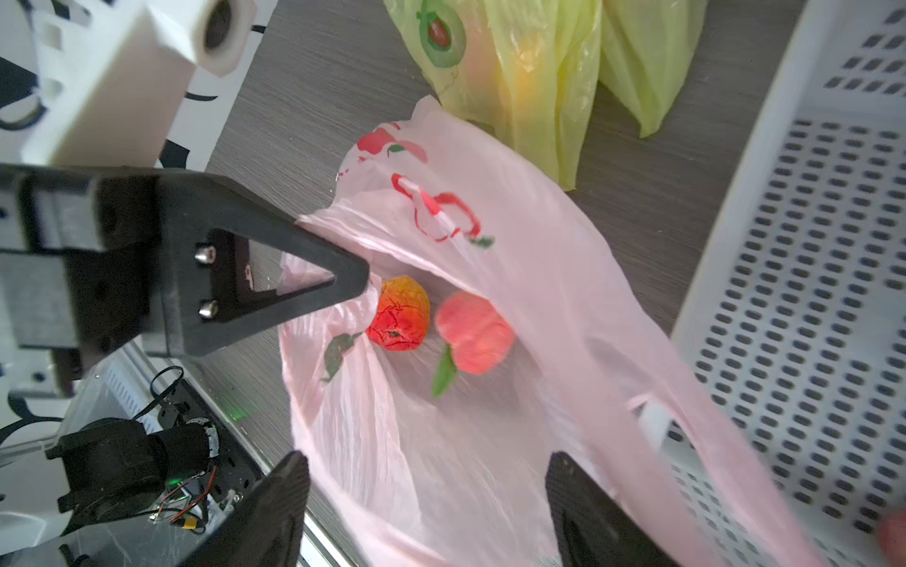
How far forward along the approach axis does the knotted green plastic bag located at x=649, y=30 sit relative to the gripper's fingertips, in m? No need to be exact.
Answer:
0.21
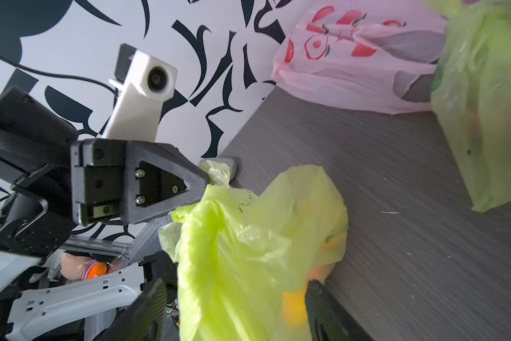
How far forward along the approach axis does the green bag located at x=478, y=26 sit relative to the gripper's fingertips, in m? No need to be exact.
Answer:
0.19
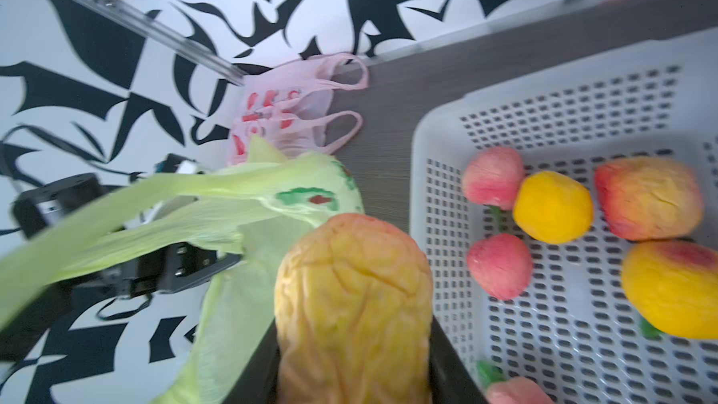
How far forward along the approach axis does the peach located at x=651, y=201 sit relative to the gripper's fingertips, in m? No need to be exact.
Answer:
0.11
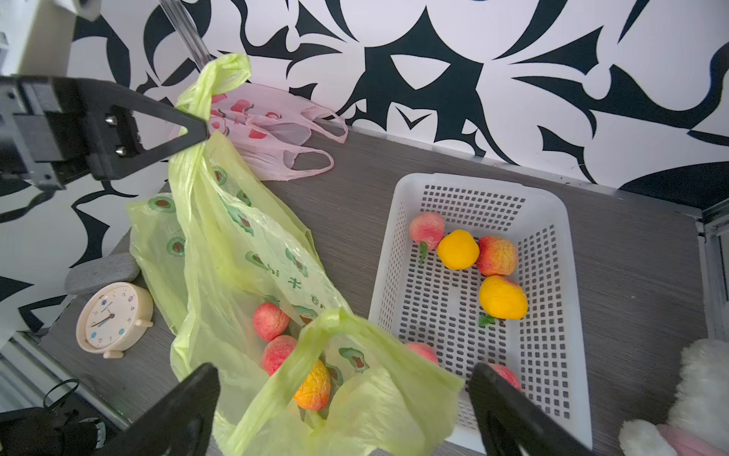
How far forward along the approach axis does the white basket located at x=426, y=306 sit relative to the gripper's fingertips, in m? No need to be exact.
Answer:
0.29
